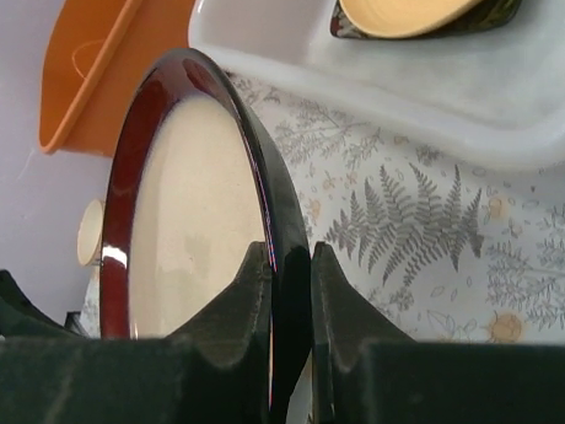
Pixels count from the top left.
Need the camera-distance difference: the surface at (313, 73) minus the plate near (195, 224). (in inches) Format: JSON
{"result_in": 3.8}
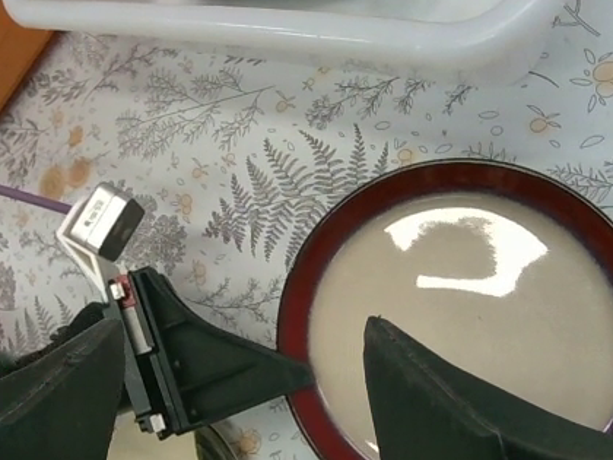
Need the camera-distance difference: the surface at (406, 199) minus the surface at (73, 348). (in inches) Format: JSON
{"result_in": 9.3}
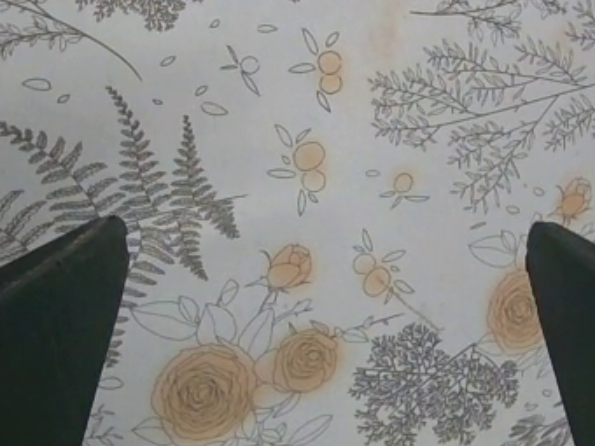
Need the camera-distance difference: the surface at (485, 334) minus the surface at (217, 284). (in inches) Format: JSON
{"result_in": 1.8}
